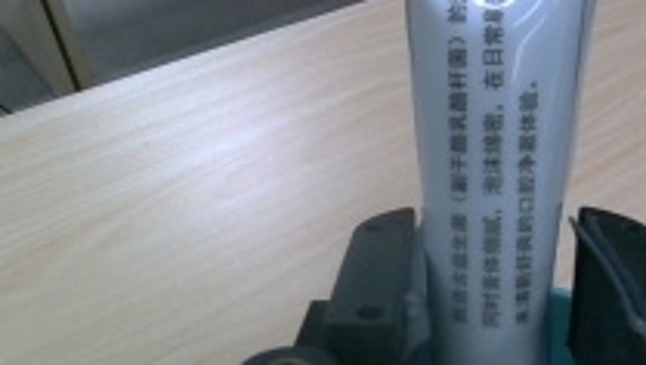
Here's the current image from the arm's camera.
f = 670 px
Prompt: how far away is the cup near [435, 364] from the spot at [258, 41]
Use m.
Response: No cup visible

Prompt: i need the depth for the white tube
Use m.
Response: 0.079 meters

